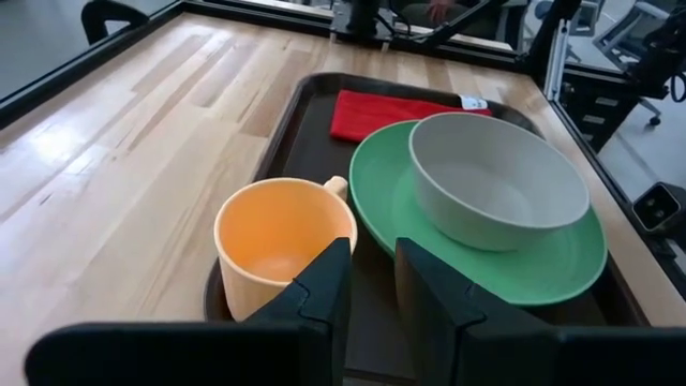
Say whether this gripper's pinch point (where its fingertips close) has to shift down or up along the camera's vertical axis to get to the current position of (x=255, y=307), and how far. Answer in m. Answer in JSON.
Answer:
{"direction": "down", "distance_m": 0.046}

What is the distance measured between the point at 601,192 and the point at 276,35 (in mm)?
608

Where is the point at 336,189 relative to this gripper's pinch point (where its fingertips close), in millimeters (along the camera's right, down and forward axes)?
(-17, -24, 152)

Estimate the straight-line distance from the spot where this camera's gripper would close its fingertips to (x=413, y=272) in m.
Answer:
0.022

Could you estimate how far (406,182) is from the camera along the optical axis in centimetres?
39.0

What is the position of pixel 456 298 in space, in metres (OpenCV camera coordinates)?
(0.022, 0.020, 0.068)

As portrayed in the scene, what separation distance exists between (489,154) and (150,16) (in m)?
0.617

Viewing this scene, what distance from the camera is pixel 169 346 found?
0.113 feet

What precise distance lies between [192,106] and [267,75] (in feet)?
0.469

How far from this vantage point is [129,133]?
39.8 centimetres

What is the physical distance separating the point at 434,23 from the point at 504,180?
0.487m

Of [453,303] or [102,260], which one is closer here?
[453,303]

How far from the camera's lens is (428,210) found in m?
0.325

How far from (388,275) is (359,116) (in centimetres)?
25.3

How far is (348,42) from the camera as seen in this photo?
70.5 centimetres

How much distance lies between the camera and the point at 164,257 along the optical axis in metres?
0.289

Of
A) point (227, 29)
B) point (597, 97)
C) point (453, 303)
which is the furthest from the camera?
point (597, 97)

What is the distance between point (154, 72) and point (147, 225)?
0.306m

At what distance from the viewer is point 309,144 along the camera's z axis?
0.427 m

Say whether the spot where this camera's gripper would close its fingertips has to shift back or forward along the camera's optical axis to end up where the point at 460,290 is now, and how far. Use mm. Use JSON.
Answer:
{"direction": "back", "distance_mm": 39}

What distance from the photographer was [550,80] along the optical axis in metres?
0.649

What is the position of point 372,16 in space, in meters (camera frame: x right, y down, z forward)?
(0.053, -0.355, 0.683)

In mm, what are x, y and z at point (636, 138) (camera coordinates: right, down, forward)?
(2028, -401, 2397)

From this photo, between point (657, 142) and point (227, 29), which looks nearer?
point (227, 29)

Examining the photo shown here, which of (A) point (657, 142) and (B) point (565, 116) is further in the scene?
(A) point (657, 142)

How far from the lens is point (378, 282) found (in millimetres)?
299

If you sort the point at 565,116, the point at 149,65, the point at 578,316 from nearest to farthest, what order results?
the point at 578,316, the point at 149,65, the point at 565,116
